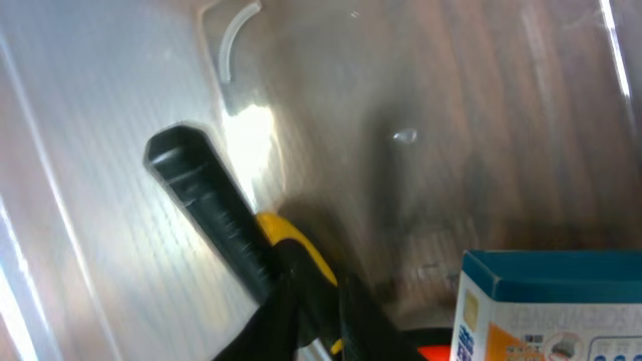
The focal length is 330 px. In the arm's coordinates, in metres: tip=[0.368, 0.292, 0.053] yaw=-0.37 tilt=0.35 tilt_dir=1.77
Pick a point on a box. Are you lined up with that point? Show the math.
Box: at (549, 304)
Where the gripper would land: (344, 235)
Gap right in the picture ≈ 0.069 m
Gap up in the picture ≈ -0.004 m
Picture right, in the arm's axes = (cos(yaw), sin(yaw)) = (cos(-0.37), sin(-0.37)) = (0.932, -0.362)
Picture up, in the arm's axes = (-sin(yaw), cos(yaw)) = (0.362, 0.932)
Move = gap right * picture right + gap up * picture up = 0.069 * (0.932, -0.362) + (-0.004) * (0.362, 0.932) = (0.063, -0.029) m
Goal = tip + move = (0.368, 0.292) + (0.063, -0.029) = (0.431, 0.263) m
Distance to move = sqrt(0.063^2 + (-0.029)^2) = 0.069 m
Lined up (within 0.02 m)? 0.069 >= 0.02, so no
